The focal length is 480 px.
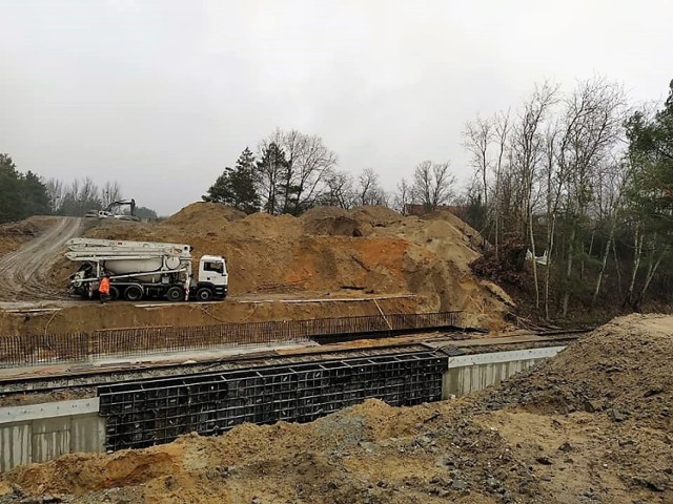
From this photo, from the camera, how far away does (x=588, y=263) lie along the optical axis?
25.6m

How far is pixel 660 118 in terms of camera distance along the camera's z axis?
754 inches

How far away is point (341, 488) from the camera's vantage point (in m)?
6.19

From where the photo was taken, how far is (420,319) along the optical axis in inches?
910

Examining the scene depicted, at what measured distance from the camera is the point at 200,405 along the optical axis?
12.3m

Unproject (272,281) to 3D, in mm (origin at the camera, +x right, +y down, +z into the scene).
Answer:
(-3590, 1691, 27031)

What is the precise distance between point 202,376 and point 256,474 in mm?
6672

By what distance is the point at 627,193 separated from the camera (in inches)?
777

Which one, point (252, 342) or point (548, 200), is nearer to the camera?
point (252, 342)

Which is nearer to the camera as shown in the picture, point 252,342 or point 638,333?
point 638,333

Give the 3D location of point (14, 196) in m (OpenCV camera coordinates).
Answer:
(-27.88, -4.78, 41.44)

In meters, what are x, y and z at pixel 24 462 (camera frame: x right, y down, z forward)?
(-6.86, 4.64, 10.55)

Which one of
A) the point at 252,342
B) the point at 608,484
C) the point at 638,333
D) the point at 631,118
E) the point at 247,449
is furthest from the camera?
the point at 631,118

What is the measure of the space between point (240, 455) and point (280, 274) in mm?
19199

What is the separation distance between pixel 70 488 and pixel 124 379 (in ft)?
17.6

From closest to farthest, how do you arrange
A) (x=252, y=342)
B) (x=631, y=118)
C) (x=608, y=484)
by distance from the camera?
(x=608, y=484) < (x=252, y=342) < (x=631, y=118)

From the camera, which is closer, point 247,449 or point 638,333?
point 247,449

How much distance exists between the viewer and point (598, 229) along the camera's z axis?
29609 millimetres

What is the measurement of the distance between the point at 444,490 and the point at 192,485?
3.31 m

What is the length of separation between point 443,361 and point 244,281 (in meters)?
13.7

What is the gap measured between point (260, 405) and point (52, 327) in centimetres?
957

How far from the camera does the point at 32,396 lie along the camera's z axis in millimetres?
11805

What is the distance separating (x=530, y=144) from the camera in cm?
2570
